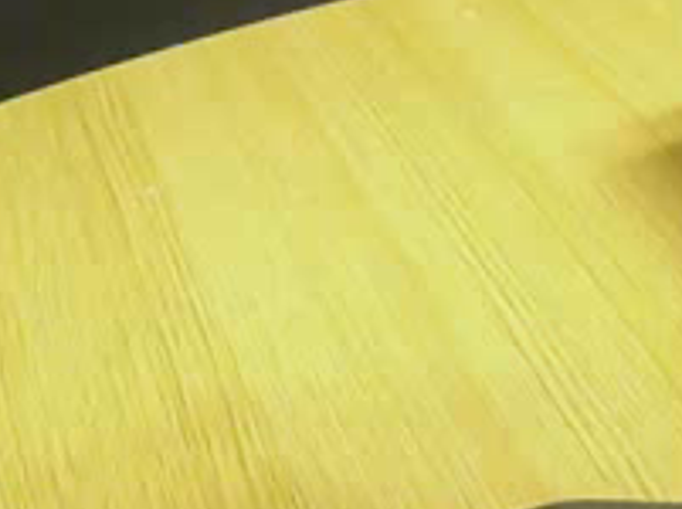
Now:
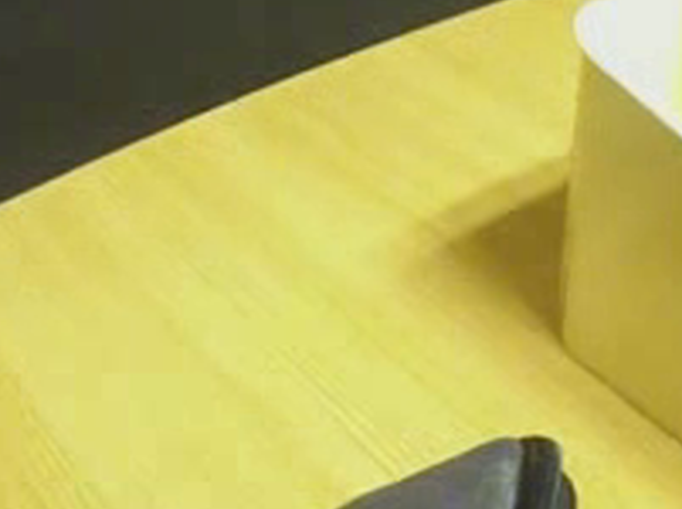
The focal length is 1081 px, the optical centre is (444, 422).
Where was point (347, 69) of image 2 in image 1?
out of view
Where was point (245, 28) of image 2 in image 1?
out of view
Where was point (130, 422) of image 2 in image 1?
[280, 281]
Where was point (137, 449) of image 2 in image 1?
[279, 310]
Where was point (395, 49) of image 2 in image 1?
out of view
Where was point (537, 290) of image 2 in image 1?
out of view
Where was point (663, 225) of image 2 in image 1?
out of view
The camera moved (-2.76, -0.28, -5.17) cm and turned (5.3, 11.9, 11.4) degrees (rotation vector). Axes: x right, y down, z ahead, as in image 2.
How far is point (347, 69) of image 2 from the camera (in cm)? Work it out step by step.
In image 1: out of view, so can't triangulate
Estimated depth ≈ 71.9 cm
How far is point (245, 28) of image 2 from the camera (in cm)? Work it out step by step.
In image 1: out of view, so can't triangulate
Estimated depth ≈ 63.1 cm
